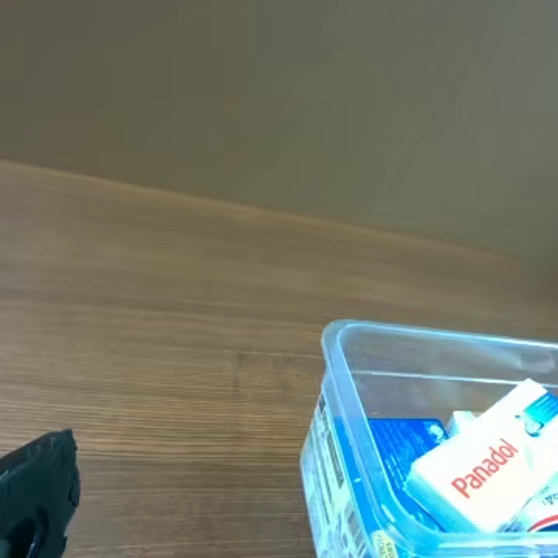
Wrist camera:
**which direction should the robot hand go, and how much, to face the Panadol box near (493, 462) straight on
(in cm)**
8.7 cm to the right, 12.5 cm down

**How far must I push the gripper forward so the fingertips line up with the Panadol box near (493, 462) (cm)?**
11.9 cm

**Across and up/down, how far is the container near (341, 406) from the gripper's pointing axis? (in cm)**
0.8 cm to the right, 7.8 cm down

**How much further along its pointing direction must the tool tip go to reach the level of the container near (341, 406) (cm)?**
10.6 cm

